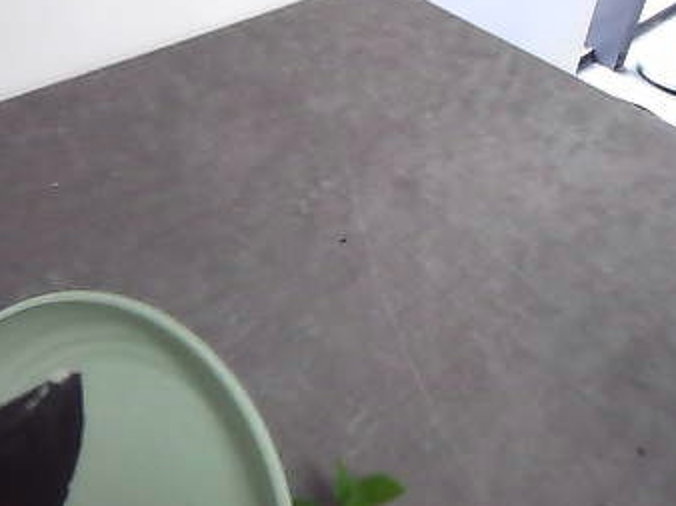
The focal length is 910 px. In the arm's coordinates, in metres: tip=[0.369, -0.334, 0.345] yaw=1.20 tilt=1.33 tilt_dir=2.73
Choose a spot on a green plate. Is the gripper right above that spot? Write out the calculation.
Green plate: pixel (141, 495)
Going straight down, the gripper lands: below the picture
Gap right in the picture ≈ -0.071 m
Gap up in the picture ≈ 0.141 m
Picture right, in the arm's axes = (cos(yaw), sin(yaw)) = (cos(1.20), sin(1.20)) = (0.362, 0.932)
Picture up, in the arm's axes = (-sin(yaw), cos(yaw)) = (-0.932, 0.362)
Move = gap right · picture right + gap up · picture up = -0.071 · (0.362, 0.932) + 0.141 · (-0.932, 0.362) = (-0.157, -0.015) m
Target = tip + move = (0.369, -0.334) + (-0.157, -0.015) = (0.212, -0.349) m
Length of the move = √((-0.157)² + (-0.015)²) = 0.158 m
Lined up (within 0.02 m)? 0.158 ≥ 0.02, so no
